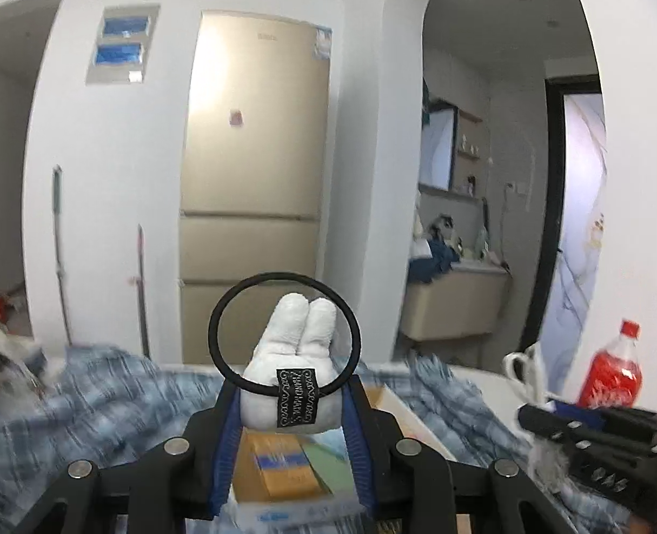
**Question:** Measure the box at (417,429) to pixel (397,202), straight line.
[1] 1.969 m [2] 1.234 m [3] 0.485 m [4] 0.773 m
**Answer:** 2

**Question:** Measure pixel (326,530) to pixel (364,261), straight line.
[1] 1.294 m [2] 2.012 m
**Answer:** 1

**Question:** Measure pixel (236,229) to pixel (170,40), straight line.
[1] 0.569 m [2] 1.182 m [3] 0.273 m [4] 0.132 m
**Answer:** 2

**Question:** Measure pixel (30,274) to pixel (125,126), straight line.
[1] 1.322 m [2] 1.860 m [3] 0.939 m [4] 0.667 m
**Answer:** 3

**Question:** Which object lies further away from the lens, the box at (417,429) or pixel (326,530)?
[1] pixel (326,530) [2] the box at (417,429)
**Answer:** 2

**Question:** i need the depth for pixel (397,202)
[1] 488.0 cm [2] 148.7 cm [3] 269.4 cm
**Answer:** 2

